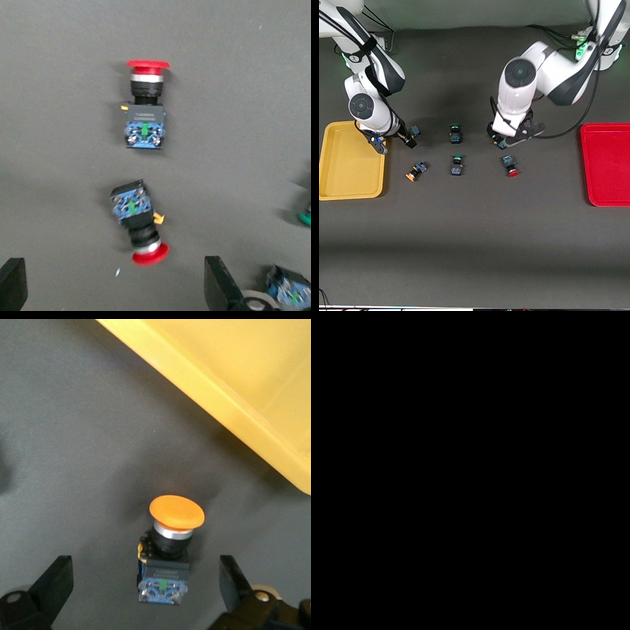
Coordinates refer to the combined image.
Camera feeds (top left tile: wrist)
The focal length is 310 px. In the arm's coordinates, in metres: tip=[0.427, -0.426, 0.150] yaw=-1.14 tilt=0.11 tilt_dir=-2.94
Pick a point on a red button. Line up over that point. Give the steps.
Red button: pixel (140, 224)
Spot straight below the gripper: (128, 200)
Gap right in the picture ~ 0.011 m
Gap up in the picture ~ -0.024 m
Picture right, in the arm's axes = (cos(yaw), sin(yaw)) = (cos(-1.14), sin(-1.14)) = (0.418, -0.909)
Picture up, in the arm's axes = (-sin(yaw), cos(yaw)) = (0.909, 0.418)
Move = gap right * picture right + gap up * picture up = 0.011 * (0.418, -0.909) + (-0.024) * (0.909, 0.418) = (-0.017, -0.020) m
Goal = tip + move = (0.427, -0.426) + (-0.017, -0.020) = (0.410, -0.446) m
Distance to move = sqrt((-0.017)**2 + (-0.020)**2) = 0.026 m
Lined up before the move (within 0.02 m)? 0.026 >= 0.02, so no
